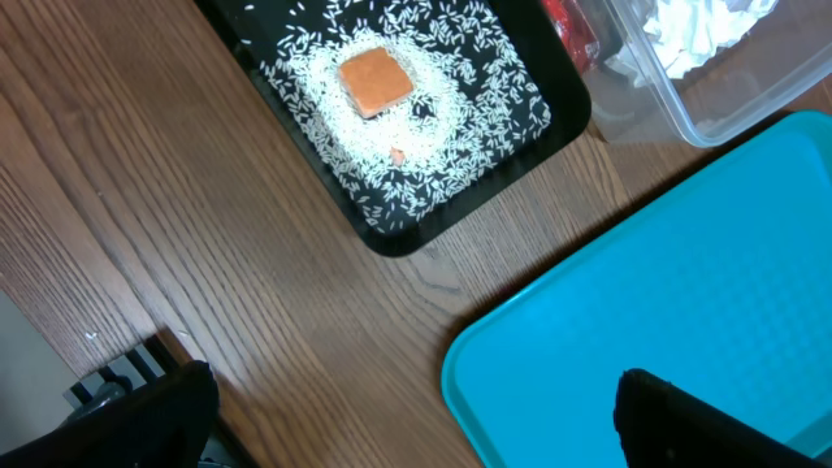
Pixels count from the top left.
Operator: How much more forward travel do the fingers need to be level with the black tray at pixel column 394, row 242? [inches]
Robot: 8.3 in
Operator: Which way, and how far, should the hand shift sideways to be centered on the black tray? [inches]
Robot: left by 0.7 in
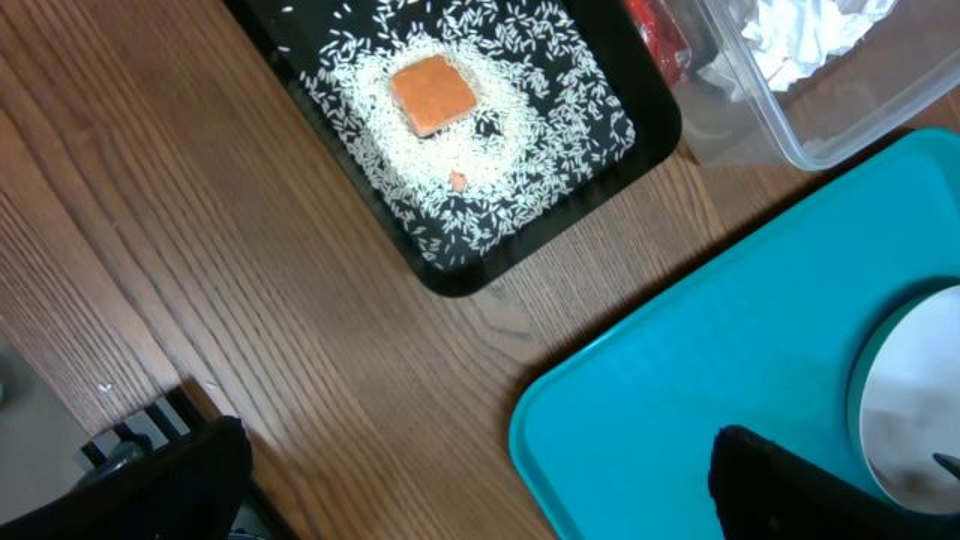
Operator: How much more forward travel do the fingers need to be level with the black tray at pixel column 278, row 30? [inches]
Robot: 9.7 in
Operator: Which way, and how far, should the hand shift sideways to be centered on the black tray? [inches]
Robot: left by 4.7 in
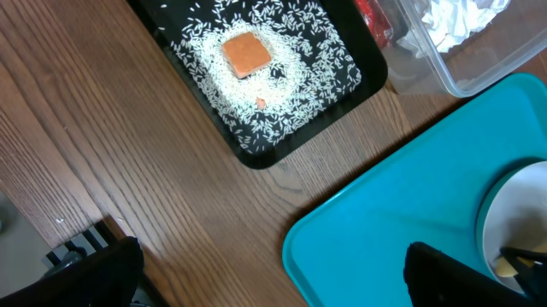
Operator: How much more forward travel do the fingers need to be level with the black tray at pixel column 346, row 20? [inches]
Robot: 10.4 in
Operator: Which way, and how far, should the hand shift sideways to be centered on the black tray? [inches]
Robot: right by 3.1 in
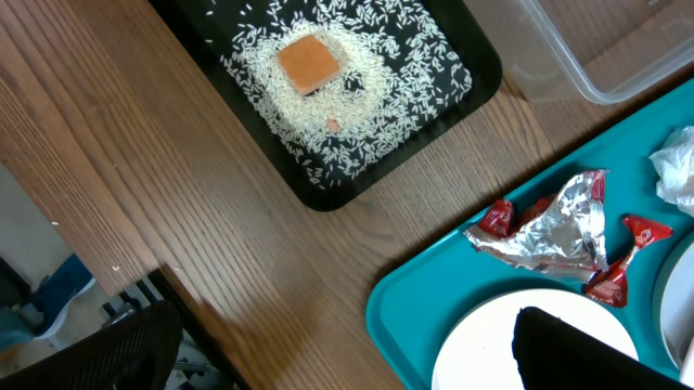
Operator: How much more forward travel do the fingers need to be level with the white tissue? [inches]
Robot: 7.9 in
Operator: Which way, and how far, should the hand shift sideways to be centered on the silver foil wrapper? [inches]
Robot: right by 6.9 in
